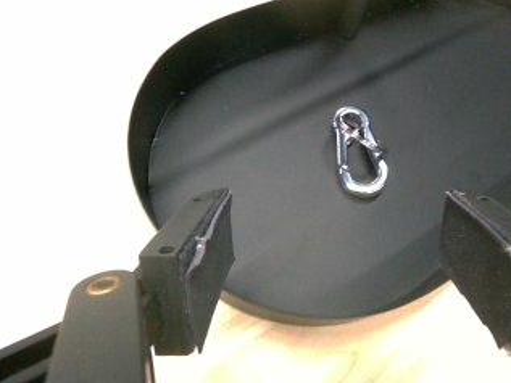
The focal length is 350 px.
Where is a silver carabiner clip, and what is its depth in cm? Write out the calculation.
Pixel: (348, 131)
Edges: (337, 155), (379, 148)
Size in pixels = sqrt((379 - 337)**2 + (155 - 148)**2) = 43 px
True size ~ 2.2 cm
Depth = focal length * true size / size in pixels = 350 * 2.2 / 43 = 17.9 cm
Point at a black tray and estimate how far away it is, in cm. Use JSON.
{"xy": [494, 81], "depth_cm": 22.3}
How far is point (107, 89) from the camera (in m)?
0.173
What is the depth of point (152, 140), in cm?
16.2
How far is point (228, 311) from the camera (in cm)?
13.8
